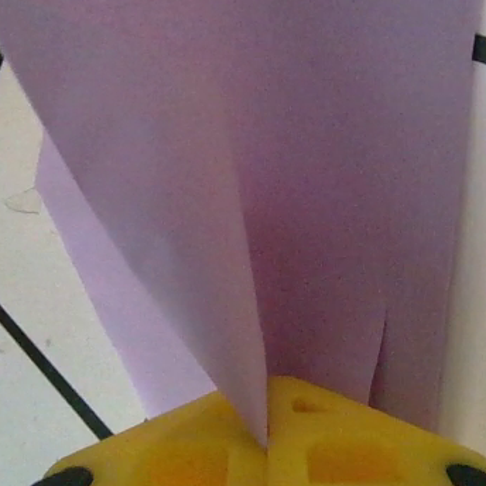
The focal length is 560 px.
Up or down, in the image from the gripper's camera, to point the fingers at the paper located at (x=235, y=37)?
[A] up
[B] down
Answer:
A
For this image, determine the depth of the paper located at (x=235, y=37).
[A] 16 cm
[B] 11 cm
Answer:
B
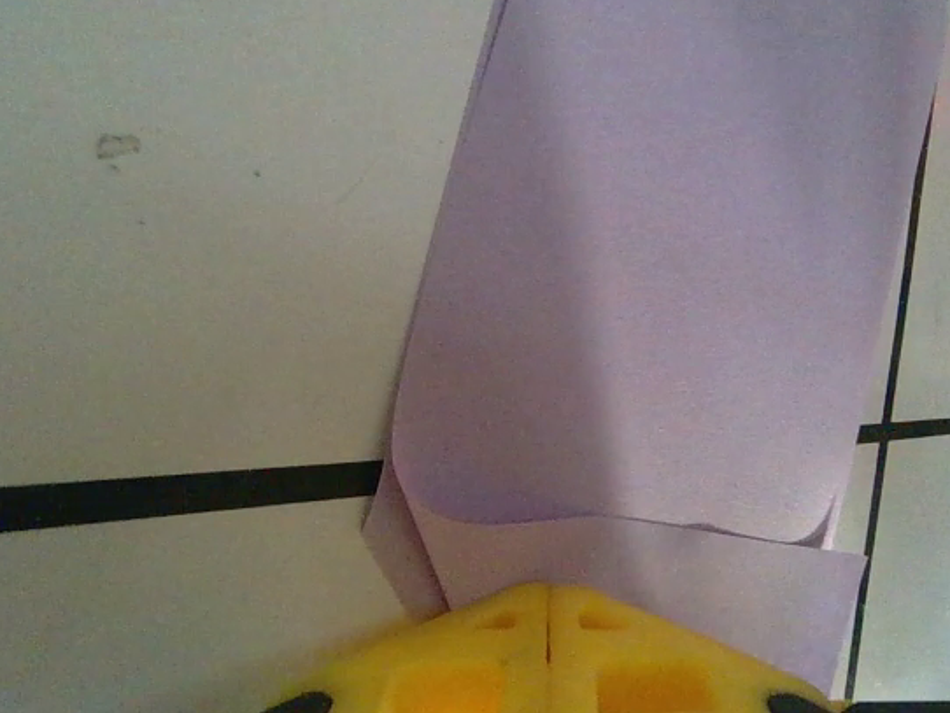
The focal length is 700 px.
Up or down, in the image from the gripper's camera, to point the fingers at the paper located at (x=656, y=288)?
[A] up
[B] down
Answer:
A
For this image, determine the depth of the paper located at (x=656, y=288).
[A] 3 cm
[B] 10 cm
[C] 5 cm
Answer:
B
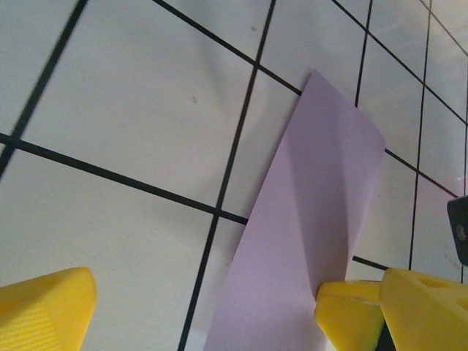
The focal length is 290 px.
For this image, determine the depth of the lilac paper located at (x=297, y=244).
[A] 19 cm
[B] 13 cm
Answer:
A
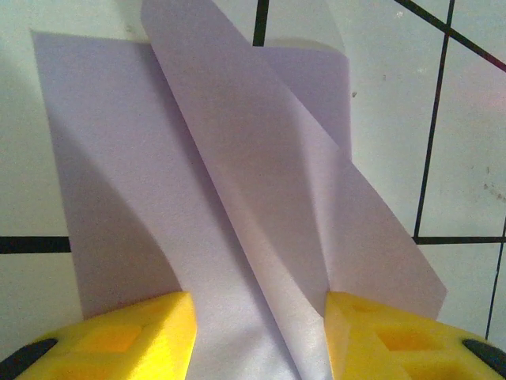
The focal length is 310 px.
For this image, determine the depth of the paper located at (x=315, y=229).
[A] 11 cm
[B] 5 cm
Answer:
A
